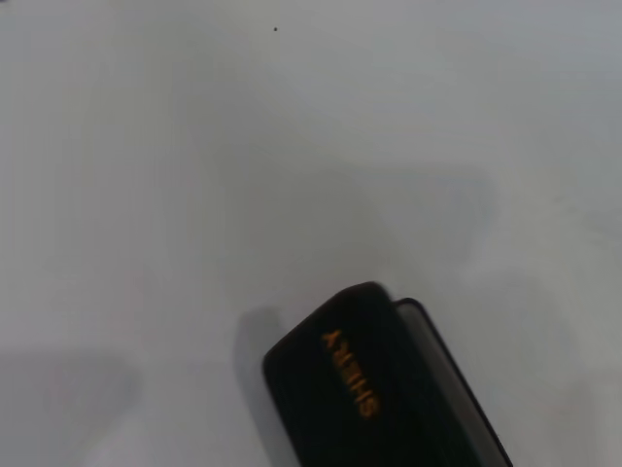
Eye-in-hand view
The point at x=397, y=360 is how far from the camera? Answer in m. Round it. 0.21
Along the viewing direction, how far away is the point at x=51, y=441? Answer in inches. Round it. 9
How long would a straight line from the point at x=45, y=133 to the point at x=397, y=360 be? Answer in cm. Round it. 20
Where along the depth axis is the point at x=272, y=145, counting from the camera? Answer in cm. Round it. 31
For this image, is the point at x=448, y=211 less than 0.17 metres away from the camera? no
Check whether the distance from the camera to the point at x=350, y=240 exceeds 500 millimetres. no
